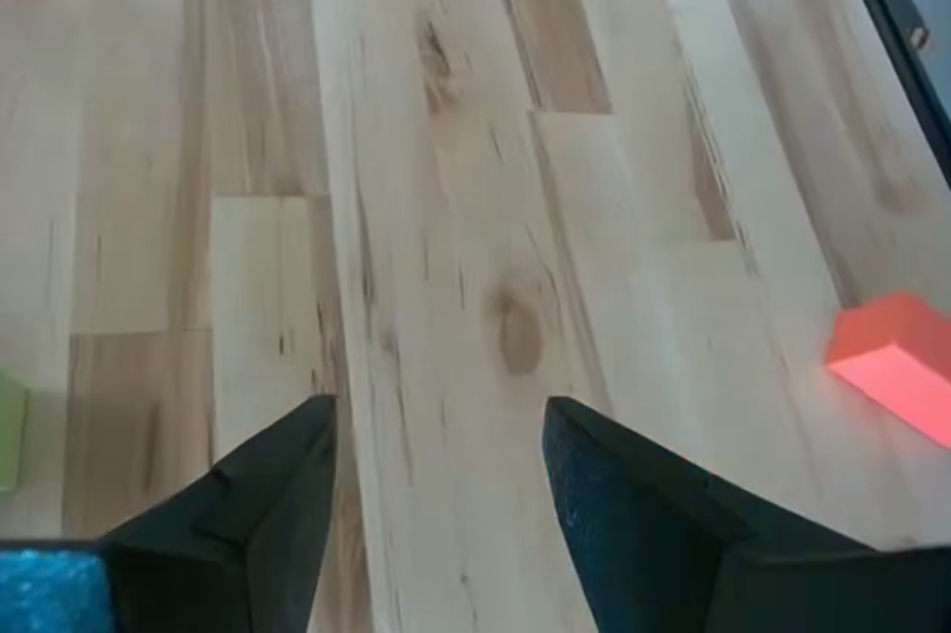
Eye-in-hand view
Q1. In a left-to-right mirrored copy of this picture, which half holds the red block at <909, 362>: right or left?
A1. left

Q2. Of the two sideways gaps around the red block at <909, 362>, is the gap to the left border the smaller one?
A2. no

